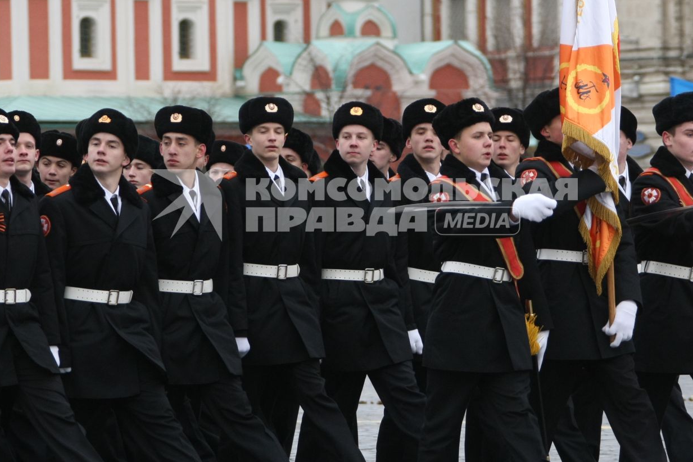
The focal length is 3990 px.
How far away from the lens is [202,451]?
19.5 metres

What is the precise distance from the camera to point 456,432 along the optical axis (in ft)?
55.3

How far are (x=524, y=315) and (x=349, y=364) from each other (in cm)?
214

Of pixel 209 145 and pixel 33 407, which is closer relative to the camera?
pixel 33 407

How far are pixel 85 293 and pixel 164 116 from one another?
1556 millimetres

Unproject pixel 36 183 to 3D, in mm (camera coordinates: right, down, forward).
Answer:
(-1581, -243, 20380)

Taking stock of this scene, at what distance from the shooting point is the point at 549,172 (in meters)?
17.8

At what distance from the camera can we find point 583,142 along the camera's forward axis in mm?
17447

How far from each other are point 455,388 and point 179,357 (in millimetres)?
1460

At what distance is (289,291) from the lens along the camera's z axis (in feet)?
61.7

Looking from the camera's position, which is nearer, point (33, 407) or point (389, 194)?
point (33, 407)

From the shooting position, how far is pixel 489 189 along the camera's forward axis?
17.7 metres

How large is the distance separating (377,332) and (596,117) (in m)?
1.96

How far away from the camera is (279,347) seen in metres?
18.5

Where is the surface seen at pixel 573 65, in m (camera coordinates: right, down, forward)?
(1.02, -0.74, 17.93)

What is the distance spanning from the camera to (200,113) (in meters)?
18.6

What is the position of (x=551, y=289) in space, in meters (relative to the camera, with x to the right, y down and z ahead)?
(0.92, 0.26, 17.80)

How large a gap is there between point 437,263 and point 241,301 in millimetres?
1949

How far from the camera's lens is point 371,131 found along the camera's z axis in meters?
19.3

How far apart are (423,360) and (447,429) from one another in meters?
0.46

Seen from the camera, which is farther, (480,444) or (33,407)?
(480,444)
